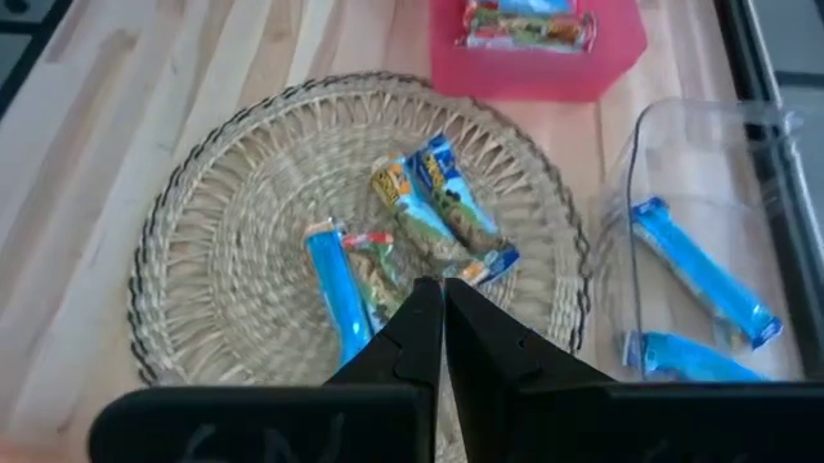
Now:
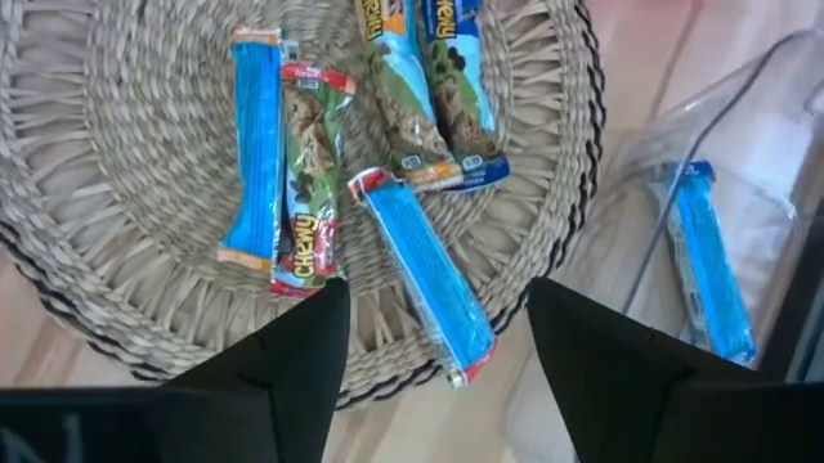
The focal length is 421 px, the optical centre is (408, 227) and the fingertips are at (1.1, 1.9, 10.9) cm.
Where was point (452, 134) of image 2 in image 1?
[470, 243]
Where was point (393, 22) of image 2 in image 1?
[403, 188]
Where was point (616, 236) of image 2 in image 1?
[620, 272]
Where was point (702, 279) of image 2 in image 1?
[701, 279]
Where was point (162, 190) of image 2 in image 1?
[280, 356]
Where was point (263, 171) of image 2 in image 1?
[350, 313]
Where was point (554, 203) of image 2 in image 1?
[563, 266]
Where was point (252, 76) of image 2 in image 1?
[325, 253]
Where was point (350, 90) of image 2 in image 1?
[390, 240]
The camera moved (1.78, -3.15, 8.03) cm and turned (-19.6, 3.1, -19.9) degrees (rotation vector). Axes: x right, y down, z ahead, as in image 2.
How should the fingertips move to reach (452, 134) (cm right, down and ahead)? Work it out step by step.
In image 1: (470, 243)
Lens distortion: small
With the camera's turn undone = (470, 243) rotated by (19.6, -3.1, 19.9) degrees = (465, 116)
Disparity in y = 116 - 134 = -18 px
Pixels from centre = 116 - 227 = -111 px
Depth = (focal length × move down - pixels from centre × move ahead) / disparity = (421 × (-3.15) - (-111) × 8.03) / (-18) = (-1326.15 - (-891.33)) / (-18) = -434.82 / (-18) = 24.2 cm
Right of the camera = (x - centre x) × depth / focal length = (452 - 408) × 24.2 / 421 = 2.5 cm
Down from the camera = (y - centre y) × depth / focal length = (134 - 227) × 24.2 / 421 = -5.3 cm
Offset = (right, down, depth) - fingertips = (2.5, -5.3, 24.2) - (1.1, 1.9, 10.9) = (1.4, -7.2, 13.3) cm
If I closed now, would that point be between the fingertips? no
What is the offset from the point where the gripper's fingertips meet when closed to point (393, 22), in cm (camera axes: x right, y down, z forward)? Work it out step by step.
In image 1: (403, 188)
Lens distortion: small
With the camera's turn undone = (403, 188) rotated by (19.6, -3.1, 19.9) degrees = (420, 31)
Disparity in x = 420 - 393 = 27 px
Pixels from centre = 420 - 408 = 12 px
Depth = (focal length × move right - pixels from centre × move ahead) / disparity = (421 × 1.78 - 12 × 8.03) / 27 = (749.38 - 96.36) / 27 = 653.02 / 27 = 24.2 cm
Right of the camera = (x - centre x) × depth / focal length = (393 - 408) × 24.2 / 421 = -0.9 cm
Down from the camera = (y - centre y) × depth / focal length = (22 - 227) × 24.2 / 421 = -11.8 cm
Offset = (right, down, depth) - fingertips = (-0.9, -11.8, 24.2) - (1.1, 1.9, 10.9) = (-2.0, -13.7, 13.3) cm
If I closed now, would that point be between the fingertips? no
